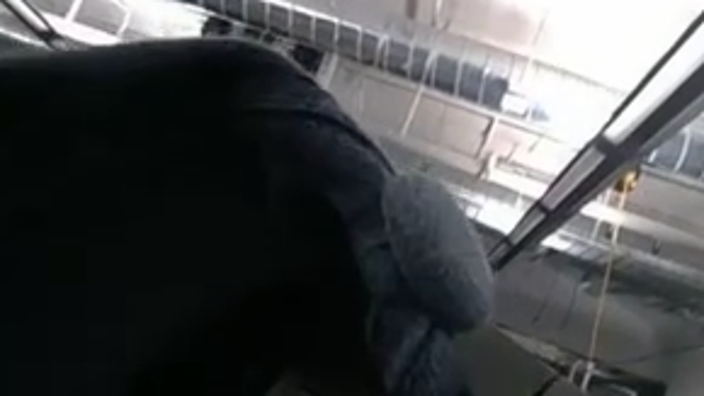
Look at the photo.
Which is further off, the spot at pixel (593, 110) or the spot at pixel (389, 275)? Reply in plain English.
Depth comparison of the spot at pixel (593, 110) and the spot at pixel (389, 275): the farther is the spot at pixel (593, 110).
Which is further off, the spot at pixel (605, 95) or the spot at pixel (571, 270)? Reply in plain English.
Depth comparison of the spot at pixel (605, 95) and the spot at pixel (571, 270): the farther is the spot at pixel (571, 270).
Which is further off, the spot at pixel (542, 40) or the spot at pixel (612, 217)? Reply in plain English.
Depth comparison of the spot at pixel (542, 40) and the spot at pixel (612, 217): the farther is the spot at pixel (612, 217).
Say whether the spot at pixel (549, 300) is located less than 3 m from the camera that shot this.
no
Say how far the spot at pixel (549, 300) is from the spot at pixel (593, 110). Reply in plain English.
The spot at pixel (593, 110) lies at a distance from the spot at pixel (549, 300) of about 1.64 m.
